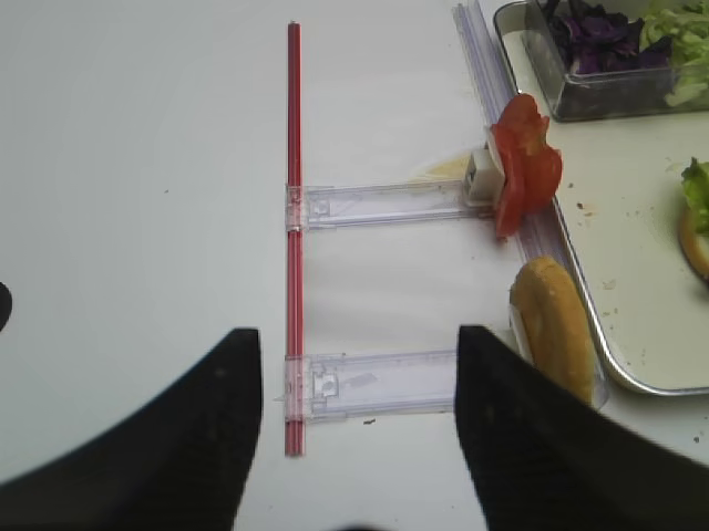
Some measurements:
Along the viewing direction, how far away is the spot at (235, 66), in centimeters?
Somewhere near 50.1 centimeters.
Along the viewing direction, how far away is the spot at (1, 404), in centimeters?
Somewhere near 33.5 centimeters.
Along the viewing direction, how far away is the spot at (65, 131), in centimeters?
Somewhere near 46.2 centimeters.
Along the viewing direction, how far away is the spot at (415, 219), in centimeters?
Somewhere near 39.9 centimeters.
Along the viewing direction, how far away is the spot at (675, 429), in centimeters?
Somewhere near 31.3 centimeters.
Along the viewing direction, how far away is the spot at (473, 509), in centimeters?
Somewhere near 29.5 centimeters.
